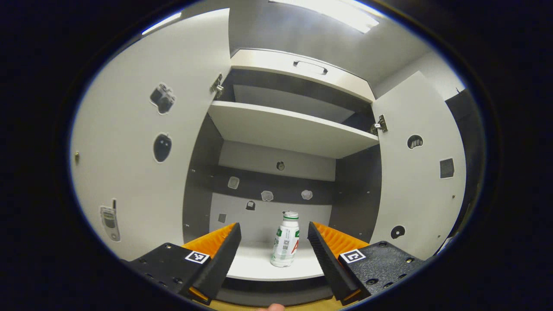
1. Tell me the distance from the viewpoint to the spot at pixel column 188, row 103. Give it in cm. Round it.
About 17 cm.
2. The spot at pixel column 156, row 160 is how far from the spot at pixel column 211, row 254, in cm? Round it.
Roughly 14 cm.
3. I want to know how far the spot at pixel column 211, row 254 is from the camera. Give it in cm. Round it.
The depth is 7 cm.
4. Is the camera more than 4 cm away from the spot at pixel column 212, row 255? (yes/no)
yes
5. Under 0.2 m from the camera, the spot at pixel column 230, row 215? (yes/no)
no
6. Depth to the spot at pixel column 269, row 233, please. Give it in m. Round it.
The spot at pixel column 269, row 233 sits about 0.48 m away.
